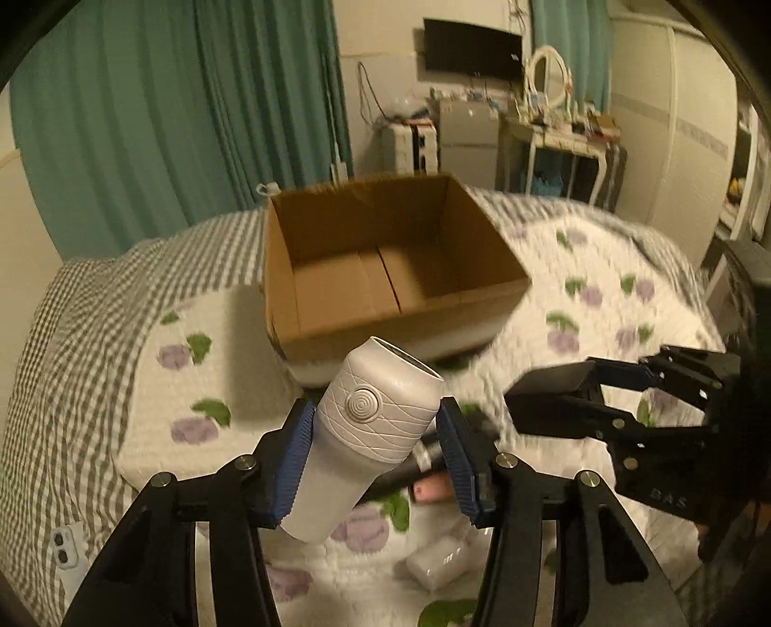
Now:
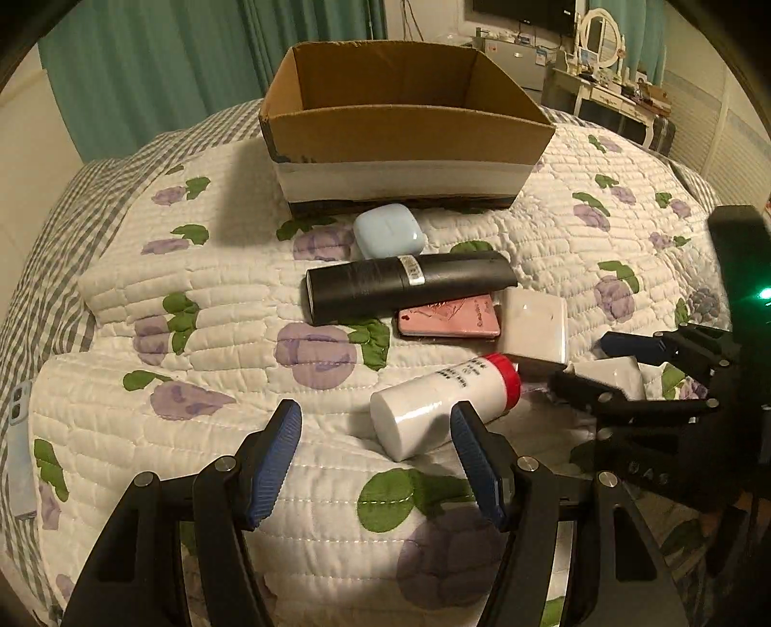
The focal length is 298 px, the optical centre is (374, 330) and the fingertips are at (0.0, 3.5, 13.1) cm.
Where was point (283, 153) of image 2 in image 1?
[292, 357]
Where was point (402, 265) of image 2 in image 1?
[414, 457]
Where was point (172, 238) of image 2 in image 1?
[195, 417]
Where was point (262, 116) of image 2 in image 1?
[270, 330]
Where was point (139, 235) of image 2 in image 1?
[160, 409]
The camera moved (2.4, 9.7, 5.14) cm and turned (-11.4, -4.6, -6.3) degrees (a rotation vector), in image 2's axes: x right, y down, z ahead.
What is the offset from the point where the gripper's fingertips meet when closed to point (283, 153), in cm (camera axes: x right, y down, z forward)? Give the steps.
Same point in image 1: (292, 357)
Lens distortion: too large to triangulate
Estimated depth ~ 16.8 cm
Right of the camera ~ -6.1 cm
Down from the camera ~ -11.9 cm
From the fingertips = (right, down, depth) - fingertips = (-6.1, -11.9, 16.8) - (0.0, 3.5, 13.1) = (-6.1, -15.4, 3.7) cm
Between the fingers? no
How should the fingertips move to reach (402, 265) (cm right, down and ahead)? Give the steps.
Same point in image 1: (414, 457)
Lens distortion: too large to triangulate
Estimated depth ~ 18.6 cm
Right of the camera = (x - centre x) * depth / focal length = (402 - 374) * 18.6 / 298 = 1.7 cm
Down from the camera = (y - centre y) * depth / focal length = (265 - 330) * 18.6 / 298 = -4.1 cm
From the fingertips = (right, down, depth) - fingertips = (1.7, -4.1, 18.6) - (0.0, 3.5, 13.1) = (1.7, -7.6, 5.5) cm
Between the fingers? no
